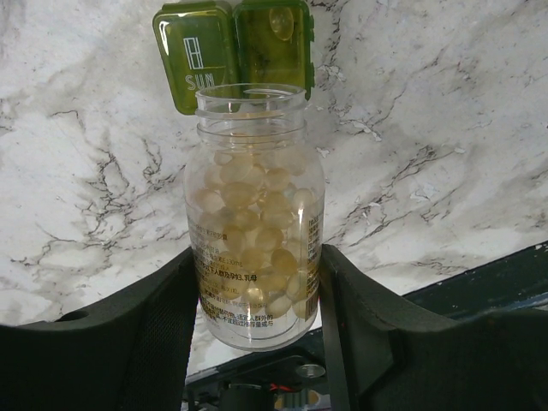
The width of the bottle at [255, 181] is two inches.
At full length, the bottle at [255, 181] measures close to four inches.
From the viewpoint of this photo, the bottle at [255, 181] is four inches away.
